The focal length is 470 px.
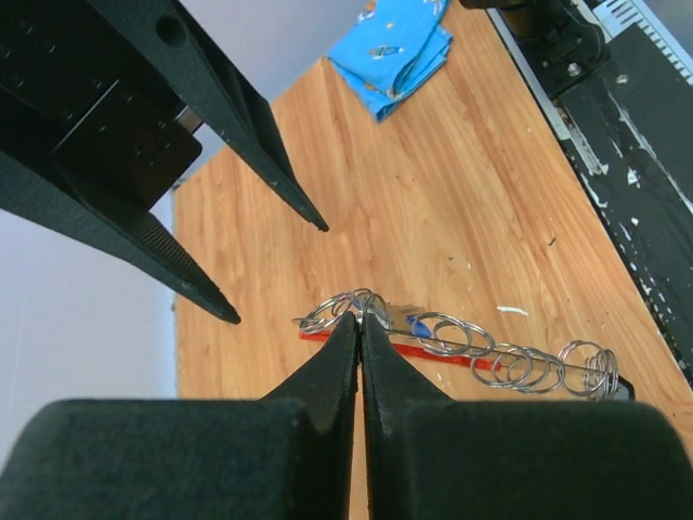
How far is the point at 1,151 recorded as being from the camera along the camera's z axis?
144mm

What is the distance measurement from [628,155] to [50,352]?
814 mm

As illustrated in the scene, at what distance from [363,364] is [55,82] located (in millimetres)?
141

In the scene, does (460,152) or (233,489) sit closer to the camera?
(233,489)

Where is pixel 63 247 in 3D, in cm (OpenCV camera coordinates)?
(-48.7, -2.1, 81.7)

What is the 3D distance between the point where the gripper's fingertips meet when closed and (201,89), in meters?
0.091

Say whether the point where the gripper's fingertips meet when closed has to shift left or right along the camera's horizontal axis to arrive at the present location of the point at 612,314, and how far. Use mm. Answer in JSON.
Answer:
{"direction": "right", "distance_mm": 233}

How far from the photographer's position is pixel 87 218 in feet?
0.509

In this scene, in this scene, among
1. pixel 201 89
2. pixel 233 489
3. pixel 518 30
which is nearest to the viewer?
pixel 233 489

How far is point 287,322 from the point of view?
2.239 feet

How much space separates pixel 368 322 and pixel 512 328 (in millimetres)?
366

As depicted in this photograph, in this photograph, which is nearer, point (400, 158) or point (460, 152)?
point (460, 152)

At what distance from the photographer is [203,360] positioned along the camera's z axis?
2.601ft

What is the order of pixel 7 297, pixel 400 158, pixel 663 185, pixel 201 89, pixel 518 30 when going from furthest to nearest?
pixel 7 297 > pixel 400 158 > pixel 518 30 > pixel 663 185 > pixel 201 89

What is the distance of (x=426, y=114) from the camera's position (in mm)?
618

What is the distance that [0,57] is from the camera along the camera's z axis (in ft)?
0.478

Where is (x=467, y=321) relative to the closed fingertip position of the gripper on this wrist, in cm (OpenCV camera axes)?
(12.6, 4.6, 34.8)

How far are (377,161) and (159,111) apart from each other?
0.484 meters

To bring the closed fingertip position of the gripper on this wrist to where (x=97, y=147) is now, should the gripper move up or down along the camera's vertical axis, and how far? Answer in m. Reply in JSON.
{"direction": "up", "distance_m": 0.063}

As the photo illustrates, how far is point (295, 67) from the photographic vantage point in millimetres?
871

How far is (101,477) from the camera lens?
0.032 m

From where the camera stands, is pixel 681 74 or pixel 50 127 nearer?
pixel 50 127

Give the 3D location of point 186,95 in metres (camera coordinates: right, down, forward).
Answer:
(-0.051, -0.053, 0.152)

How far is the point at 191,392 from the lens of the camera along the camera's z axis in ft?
2.587

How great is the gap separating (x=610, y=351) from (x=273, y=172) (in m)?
0.367

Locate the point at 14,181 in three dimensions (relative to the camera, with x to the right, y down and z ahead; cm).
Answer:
(-10.3, -2.4, 14.7)

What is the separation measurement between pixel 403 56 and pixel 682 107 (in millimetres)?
356
